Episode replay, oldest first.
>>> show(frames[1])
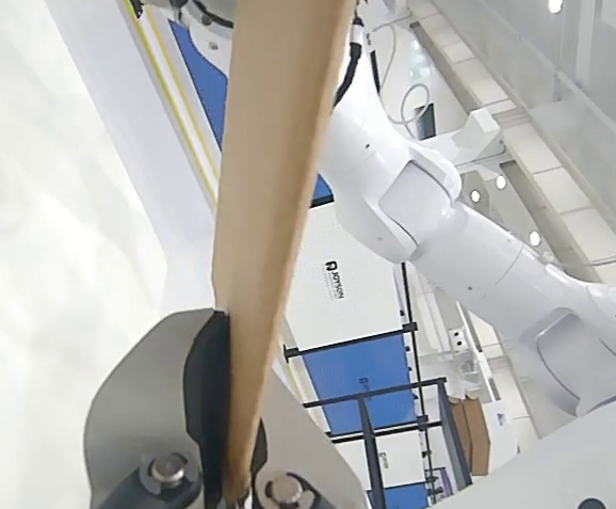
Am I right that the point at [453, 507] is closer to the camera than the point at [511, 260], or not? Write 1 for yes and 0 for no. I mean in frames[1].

1

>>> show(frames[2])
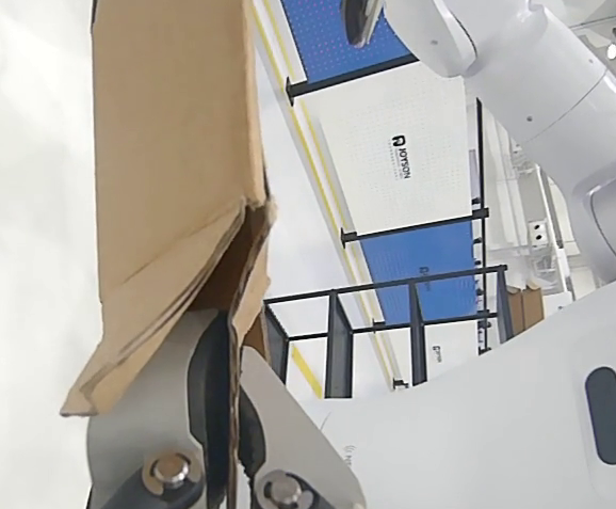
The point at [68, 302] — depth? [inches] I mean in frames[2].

16.6

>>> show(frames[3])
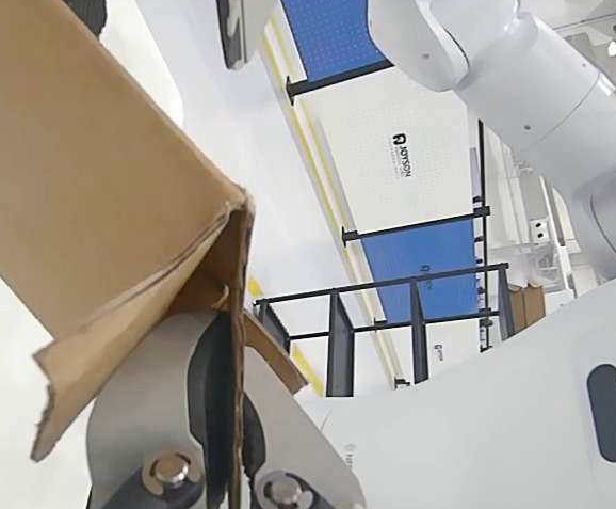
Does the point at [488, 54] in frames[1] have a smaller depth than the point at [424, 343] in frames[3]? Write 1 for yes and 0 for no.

0

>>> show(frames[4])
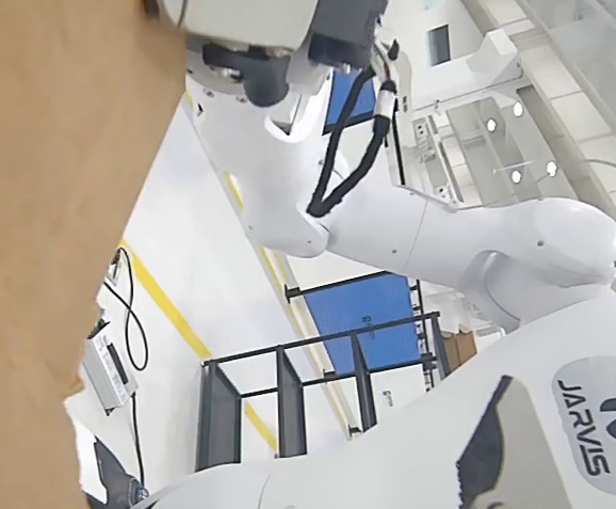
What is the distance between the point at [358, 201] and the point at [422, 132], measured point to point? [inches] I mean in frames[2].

25.8

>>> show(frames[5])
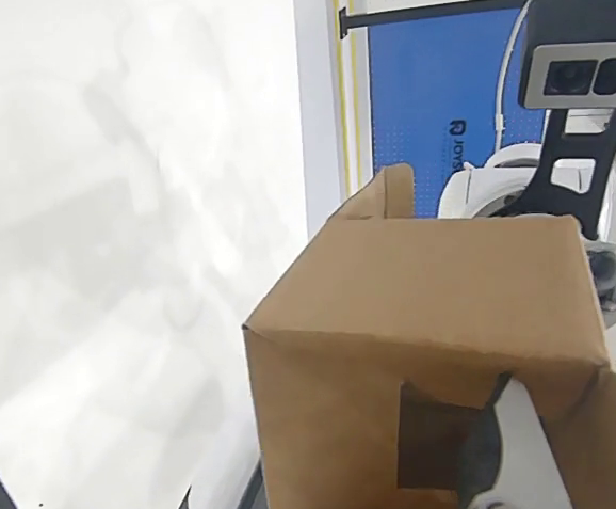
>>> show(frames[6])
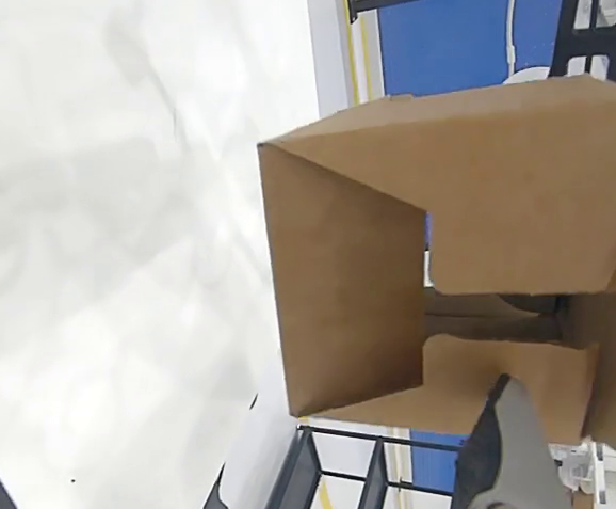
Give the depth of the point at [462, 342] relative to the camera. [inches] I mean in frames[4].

80.2

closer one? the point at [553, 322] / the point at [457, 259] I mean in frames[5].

point at [553, 322]

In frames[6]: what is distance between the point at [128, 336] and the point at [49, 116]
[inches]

5.6

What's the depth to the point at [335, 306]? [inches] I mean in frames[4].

160.9

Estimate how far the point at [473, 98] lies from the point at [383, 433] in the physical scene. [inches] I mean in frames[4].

234.9

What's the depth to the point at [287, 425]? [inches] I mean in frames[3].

4.0

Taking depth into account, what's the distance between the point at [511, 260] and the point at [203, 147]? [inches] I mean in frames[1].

114.8

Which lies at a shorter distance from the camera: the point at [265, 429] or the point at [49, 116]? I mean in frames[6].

point at [49, 116]

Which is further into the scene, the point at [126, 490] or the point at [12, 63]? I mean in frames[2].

point at [12, 63]

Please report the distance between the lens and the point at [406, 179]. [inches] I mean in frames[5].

8.7

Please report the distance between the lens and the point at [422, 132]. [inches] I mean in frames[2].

143.2

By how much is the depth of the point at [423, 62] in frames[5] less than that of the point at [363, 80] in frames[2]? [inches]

18.7

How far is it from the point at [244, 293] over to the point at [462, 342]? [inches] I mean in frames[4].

61.2

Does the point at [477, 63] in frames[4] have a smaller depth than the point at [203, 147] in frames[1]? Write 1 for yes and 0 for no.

0

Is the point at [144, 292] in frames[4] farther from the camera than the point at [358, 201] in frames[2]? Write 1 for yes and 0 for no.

0

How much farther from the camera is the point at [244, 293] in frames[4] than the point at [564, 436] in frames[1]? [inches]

108.9

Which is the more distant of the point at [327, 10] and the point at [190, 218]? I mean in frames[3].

point at [327, 10]

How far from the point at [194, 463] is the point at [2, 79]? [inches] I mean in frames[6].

12.7

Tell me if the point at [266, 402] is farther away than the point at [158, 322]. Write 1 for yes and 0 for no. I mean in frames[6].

1

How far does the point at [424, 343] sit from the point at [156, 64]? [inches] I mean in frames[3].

68.8

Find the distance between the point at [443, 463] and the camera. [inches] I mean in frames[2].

16.7

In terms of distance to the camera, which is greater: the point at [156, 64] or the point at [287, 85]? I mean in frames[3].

point at [287, 85]

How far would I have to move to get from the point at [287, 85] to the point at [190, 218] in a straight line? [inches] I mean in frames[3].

135.8

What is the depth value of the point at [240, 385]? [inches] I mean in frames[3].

4.3

